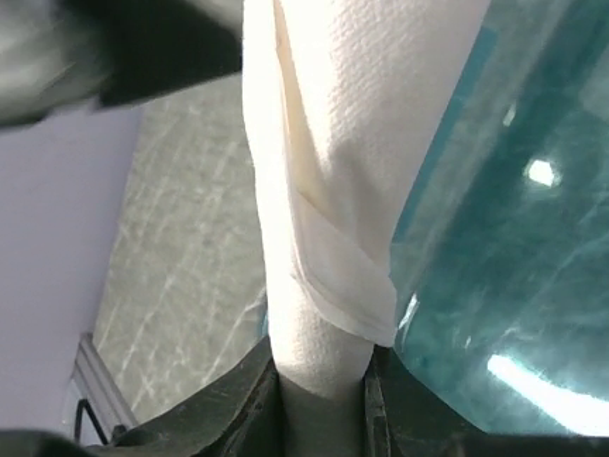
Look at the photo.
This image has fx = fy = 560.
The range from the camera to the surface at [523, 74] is 30.0cm.
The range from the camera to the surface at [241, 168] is 52.4cm.
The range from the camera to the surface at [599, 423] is 24.2cm.
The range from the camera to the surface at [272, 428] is 7.9cm.
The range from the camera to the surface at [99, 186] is 75.4cm.
